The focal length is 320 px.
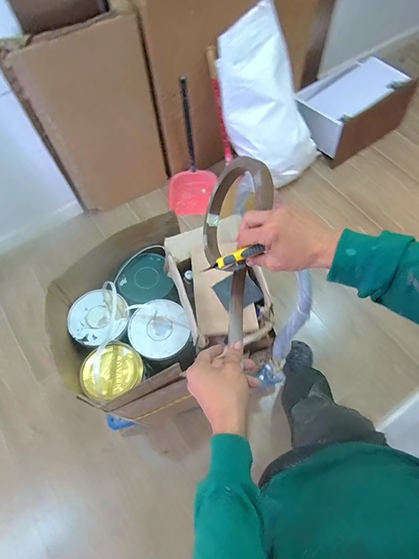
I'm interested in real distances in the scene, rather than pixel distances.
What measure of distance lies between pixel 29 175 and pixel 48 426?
1167 mm

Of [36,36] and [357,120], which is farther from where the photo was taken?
[357,120]

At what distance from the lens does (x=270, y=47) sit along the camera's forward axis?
4.726ft

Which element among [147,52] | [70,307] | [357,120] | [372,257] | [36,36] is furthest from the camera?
[357,120]

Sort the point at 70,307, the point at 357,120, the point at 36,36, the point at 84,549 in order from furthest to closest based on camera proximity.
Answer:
the point at 357,120, the point at 36,36, the point at 84,549, the point at 70,307

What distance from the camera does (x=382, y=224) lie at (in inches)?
70.73

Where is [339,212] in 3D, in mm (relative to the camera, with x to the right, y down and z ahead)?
(697, -346, 1769)

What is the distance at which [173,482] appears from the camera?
1.197m

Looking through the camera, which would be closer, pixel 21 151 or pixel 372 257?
pixel 372 257

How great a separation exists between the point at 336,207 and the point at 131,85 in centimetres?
114.4

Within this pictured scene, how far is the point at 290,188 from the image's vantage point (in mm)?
1787

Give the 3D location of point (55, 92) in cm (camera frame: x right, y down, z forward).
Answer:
(-60.0, -71.8, 135.6)

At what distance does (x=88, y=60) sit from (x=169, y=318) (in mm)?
1119

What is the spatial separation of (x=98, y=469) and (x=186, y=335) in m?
0.773

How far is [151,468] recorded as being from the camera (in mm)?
1218

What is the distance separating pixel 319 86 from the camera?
190.4 cm

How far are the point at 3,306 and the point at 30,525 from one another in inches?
38.89

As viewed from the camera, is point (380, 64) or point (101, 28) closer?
point (101, 28)

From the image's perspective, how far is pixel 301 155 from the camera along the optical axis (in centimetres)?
169.0

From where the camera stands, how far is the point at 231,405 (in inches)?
14.50

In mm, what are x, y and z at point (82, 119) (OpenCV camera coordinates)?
(-548, -677, 1481)

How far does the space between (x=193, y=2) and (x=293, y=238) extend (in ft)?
4.324

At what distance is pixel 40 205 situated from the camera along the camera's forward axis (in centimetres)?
170.8
